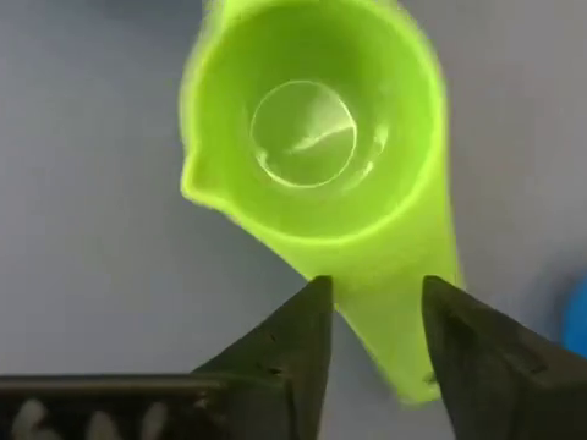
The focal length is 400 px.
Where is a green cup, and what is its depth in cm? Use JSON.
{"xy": [313, 146], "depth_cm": 12.7}
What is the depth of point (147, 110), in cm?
12.2
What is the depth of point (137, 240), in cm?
12.0
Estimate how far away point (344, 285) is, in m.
0.108
